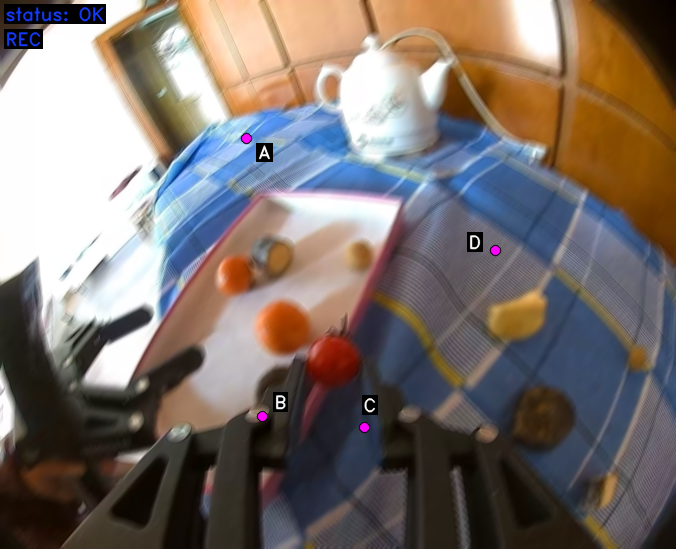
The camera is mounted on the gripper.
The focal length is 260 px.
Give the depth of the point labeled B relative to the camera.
~7.7 centimetres
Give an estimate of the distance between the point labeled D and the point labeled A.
~70.9 centimetres
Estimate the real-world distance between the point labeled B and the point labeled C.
~9.5 centimetres
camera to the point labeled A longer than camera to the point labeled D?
yep
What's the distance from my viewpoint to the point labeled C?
~14.9 centimetres
